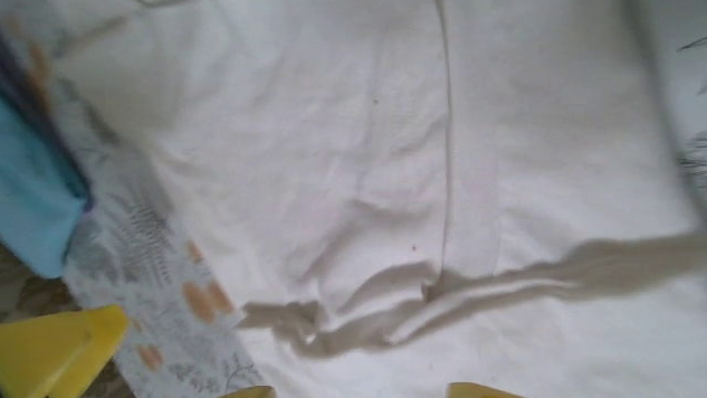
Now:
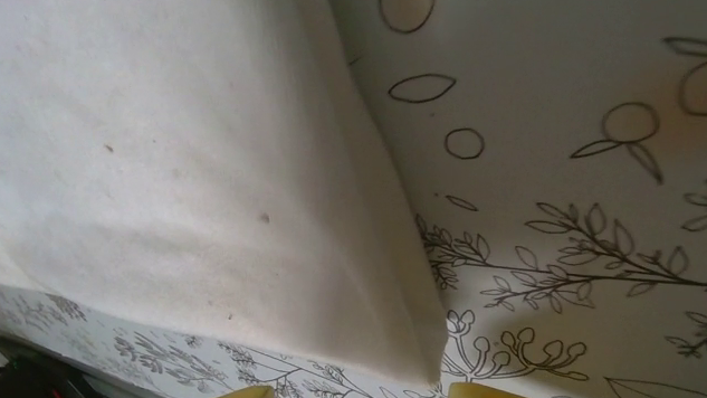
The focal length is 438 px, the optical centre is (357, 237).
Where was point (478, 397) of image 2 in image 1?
on the gripper
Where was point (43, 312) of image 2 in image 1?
out of view
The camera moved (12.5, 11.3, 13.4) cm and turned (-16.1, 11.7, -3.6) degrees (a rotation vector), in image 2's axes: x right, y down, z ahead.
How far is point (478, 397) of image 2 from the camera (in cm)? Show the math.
In image 1: it moves with the camera, so can't triangulate
Depth by eye ≈ 8.1 cm
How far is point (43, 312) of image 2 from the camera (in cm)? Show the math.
In image 1: out of view, so can't triangulate
Depth by eye ≈ 29.9 cm
